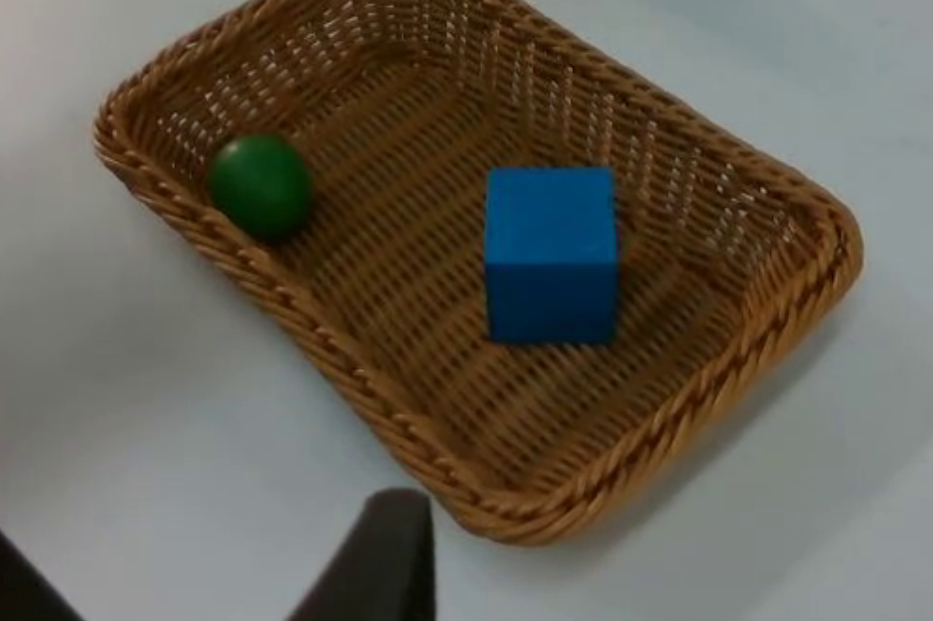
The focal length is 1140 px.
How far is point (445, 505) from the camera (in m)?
0.373
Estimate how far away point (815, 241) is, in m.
0.430
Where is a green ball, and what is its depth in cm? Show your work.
Location: (261, 188)
Edge pixels: (224, 147), (301, 224)
Span in pixels = sqrt((301 - 224)^2 + (224 - 147)^2) = 109 px
Actual span: about 4.6 cm
Distance from the camera = focal length * actual span / span in pixels = 1140 * 4.6 / 109 = 48.1 cm
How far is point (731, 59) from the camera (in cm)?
59.2
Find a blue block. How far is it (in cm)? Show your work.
Location: (549, 218)
Edge pixels: (550, 169), (550, 342)
Span in pixels = 342 - 169 = 173 px
Actual span: about 6.8 cm
Distance from the camera = focal length * actual span / span in pixels = 1140 * 6.8 / 173 = 44.8 cm
